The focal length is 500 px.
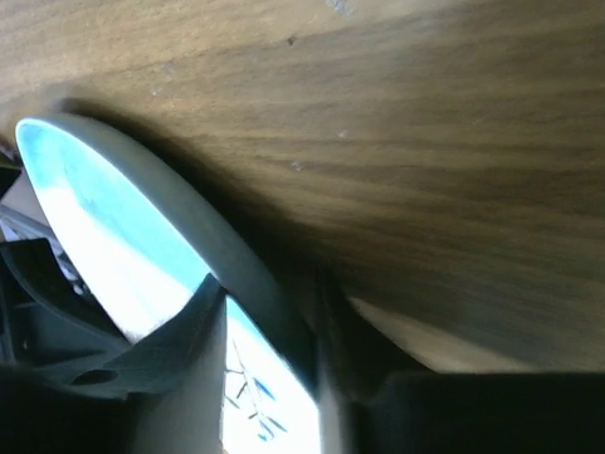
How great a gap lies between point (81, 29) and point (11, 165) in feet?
0.683

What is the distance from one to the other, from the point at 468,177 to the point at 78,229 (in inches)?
9.41

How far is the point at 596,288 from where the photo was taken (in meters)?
0.085

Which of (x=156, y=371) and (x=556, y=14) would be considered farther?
(x=156, y=371)

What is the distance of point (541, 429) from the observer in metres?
0.032

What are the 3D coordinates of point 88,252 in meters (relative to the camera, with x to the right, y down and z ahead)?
(-0.121, 0.014, 0.278)

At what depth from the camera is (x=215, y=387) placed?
9.4 centimetres

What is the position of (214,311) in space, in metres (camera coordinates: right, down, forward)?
(-0.020, 0.019, 0.114)

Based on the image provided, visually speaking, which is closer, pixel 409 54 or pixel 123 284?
pixel 409 54

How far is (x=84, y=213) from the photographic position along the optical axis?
0.829 feet

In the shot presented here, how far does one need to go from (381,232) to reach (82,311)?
0.245 meters

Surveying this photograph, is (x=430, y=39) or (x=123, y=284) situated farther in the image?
(x=123, y=284)

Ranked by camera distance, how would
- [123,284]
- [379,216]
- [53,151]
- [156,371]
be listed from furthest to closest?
[123,284] → [53,151] → [379,216] → [156,371]

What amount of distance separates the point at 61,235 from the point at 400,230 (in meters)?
0.232

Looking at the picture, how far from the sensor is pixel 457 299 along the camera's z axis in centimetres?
11.4

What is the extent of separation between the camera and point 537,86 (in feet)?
0.214

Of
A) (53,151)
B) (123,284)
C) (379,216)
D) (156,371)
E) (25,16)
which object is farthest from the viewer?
(123,284)

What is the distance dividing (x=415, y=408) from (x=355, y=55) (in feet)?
0.200

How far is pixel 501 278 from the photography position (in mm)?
98

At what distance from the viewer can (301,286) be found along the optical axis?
0.540ft

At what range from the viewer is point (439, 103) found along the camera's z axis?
0.077 meters

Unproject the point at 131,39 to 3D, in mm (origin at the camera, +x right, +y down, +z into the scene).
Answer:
(-42, -46, 120)

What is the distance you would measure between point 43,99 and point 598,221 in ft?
0.641
